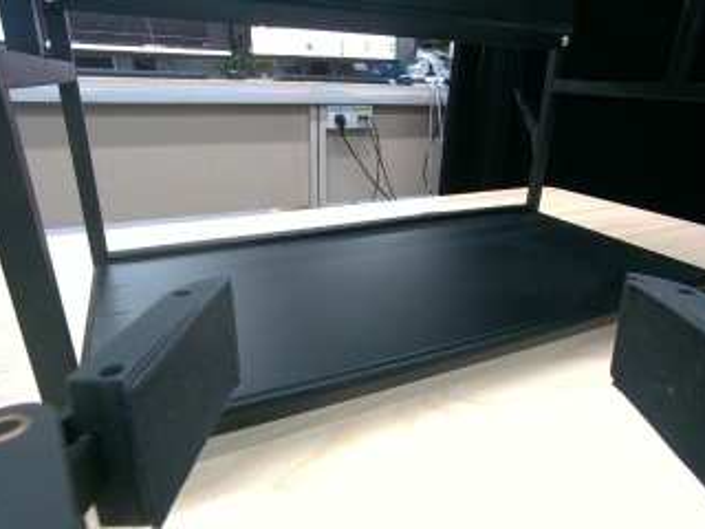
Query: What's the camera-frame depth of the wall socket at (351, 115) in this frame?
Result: 1594 millimeters
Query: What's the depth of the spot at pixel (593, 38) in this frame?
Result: 1085 millimeters
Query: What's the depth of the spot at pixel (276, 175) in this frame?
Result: 1561 millimeters
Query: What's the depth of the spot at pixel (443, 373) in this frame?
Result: 263 millimeters
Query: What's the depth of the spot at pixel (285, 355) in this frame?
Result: 249 millimeters
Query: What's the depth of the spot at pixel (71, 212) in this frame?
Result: 1351 millimeters
